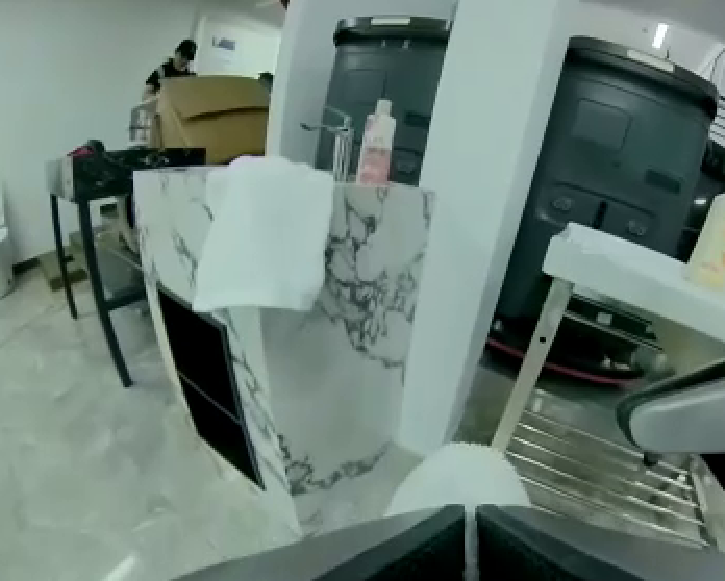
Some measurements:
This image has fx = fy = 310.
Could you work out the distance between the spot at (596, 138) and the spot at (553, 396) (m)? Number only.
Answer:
0.783
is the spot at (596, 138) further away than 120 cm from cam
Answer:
No.
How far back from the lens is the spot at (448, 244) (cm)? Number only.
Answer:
71.8
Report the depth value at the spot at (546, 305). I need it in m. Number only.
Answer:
0.377
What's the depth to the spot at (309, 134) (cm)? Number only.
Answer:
132.1
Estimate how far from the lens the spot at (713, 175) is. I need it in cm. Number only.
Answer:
93.7
